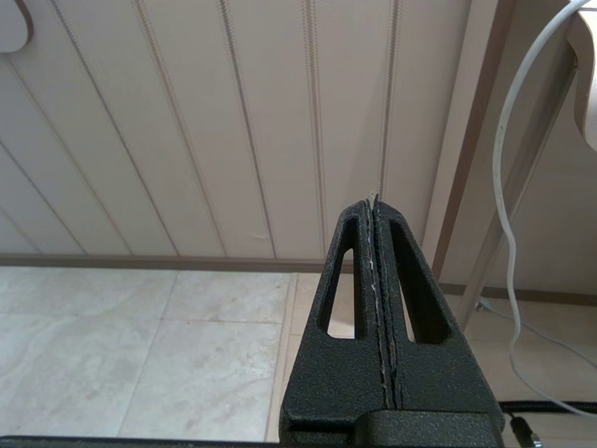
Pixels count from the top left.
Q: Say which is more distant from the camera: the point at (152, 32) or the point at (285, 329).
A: The point at (285, 329).
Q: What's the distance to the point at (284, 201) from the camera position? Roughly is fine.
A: 825 mm.
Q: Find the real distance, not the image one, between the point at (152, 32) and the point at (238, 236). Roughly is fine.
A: 445 mm.
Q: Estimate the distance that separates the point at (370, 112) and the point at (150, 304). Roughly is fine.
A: 651 mm.
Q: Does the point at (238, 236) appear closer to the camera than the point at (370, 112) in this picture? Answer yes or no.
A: No.
